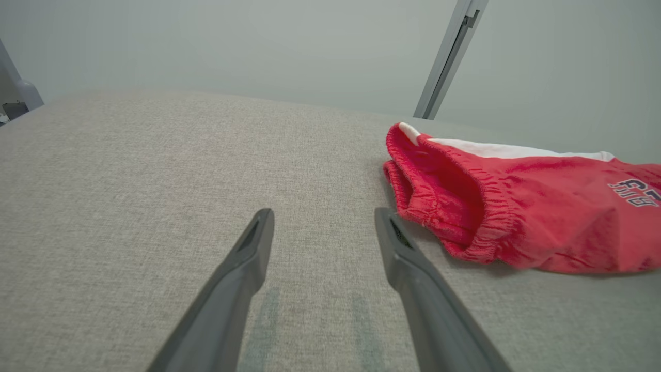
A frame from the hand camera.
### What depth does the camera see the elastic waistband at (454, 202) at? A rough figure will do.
Somewhere near 17 centimeters.

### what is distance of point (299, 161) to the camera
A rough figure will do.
Roughly 23 centimeters.

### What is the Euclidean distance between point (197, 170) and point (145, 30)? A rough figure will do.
It's about 54 centimeters.

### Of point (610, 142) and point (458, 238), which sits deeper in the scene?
Point (610, 142), I'd say.

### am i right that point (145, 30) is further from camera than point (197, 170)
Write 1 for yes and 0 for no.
1

